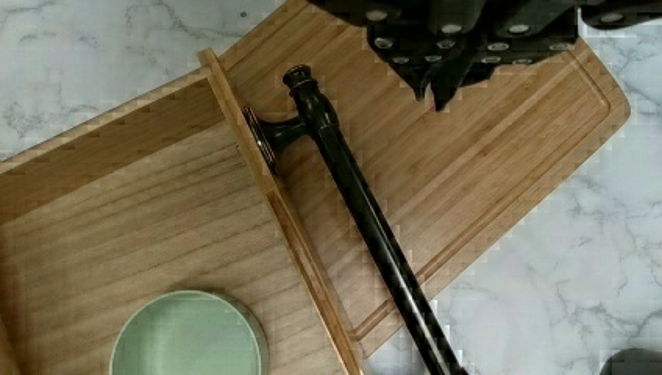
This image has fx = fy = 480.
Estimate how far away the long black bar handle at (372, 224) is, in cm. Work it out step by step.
Physical size ≈ 2.1 cm
Opposite edges: (360, 231), (385, 218)
Size in pixels = sqrt((385 - 360)^2 + (231 - 218)^2) = 28 px
Depth = focal length * physical size / size in pixels = 480 * 2.1 / 28 = 36.0 cm
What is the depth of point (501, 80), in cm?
44.6
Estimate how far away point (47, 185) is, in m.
0.39
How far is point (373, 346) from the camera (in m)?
0.41
